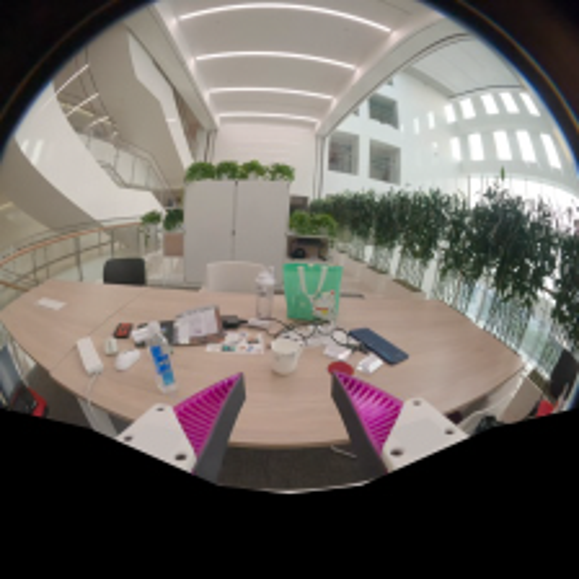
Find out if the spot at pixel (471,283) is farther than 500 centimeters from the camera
no

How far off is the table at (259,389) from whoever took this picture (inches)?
Its depth is about 23.6 inches.

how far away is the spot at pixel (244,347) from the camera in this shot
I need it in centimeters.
The camera is 80.2 centimeters from the spot at pixel (244,347).

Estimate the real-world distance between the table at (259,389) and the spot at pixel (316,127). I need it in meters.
Around 8.949 meters, point to point.

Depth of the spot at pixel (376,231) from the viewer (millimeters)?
3900 millimeters, roughly.

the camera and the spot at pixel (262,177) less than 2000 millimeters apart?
no

